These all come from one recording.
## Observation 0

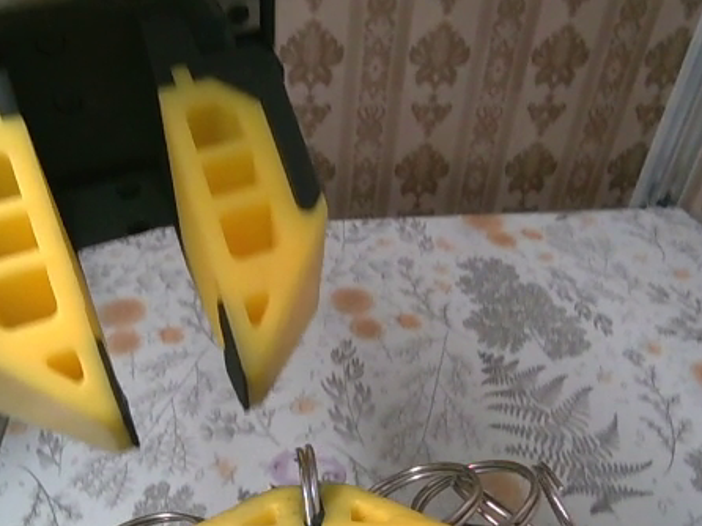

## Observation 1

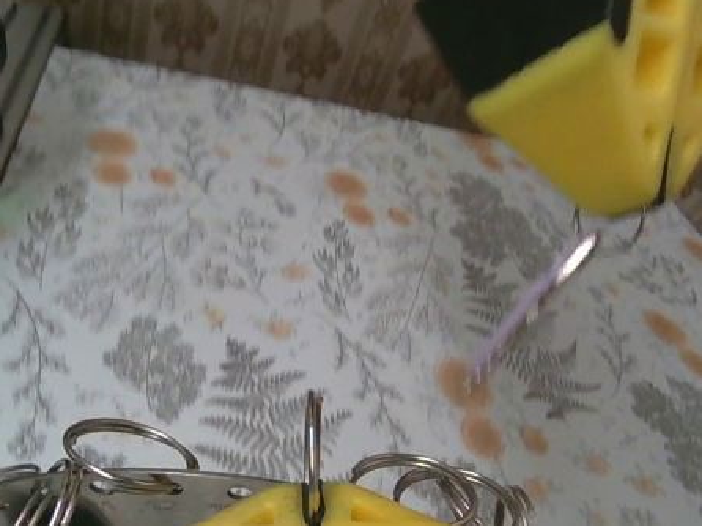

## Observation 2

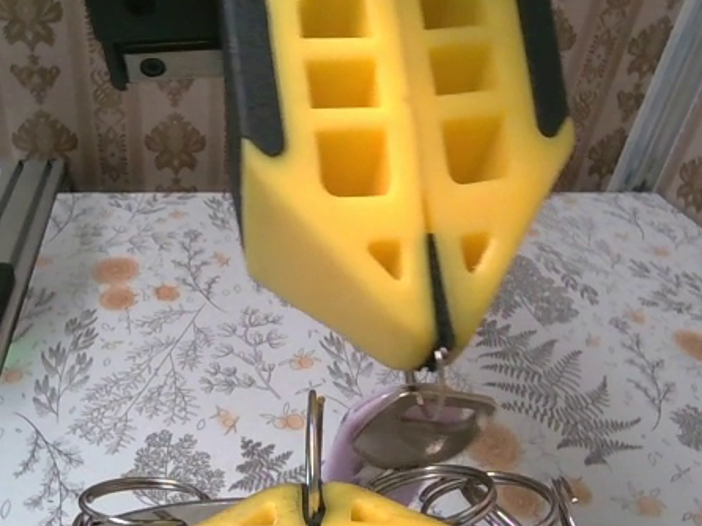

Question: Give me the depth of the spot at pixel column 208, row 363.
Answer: 43.5cm

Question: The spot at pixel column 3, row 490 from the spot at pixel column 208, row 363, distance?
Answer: 15.3cm

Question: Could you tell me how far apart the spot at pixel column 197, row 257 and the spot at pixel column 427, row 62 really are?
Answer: 47.5cm

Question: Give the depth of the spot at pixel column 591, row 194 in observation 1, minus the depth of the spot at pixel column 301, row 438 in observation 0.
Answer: -28.7cm

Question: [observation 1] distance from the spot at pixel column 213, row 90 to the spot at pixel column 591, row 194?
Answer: 52.3cm

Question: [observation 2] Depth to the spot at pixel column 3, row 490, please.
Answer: 32.7cm

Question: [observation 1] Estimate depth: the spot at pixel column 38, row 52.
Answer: 54.8cm

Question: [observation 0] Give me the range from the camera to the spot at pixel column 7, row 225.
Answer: 10.7cm

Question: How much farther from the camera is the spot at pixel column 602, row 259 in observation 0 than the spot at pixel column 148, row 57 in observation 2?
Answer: 52.1cm

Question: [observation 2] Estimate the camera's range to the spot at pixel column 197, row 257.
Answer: 54.3cm

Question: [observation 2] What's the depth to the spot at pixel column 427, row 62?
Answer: 9.3cm

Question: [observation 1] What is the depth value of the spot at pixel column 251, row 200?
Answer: 49.2cm

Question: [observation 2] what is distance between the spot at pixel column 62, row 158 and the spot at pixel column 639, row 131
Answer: 71.5cm

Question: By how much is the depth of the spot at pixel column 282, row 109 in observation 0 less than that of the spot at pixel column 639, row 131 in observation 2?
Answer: 69.7cm

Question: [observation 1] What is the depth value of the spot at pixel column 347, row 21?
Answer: 68.4cm

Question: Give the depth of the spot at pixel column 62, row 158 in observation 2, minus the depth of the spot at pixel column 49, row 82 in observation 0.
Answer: 53.6cm

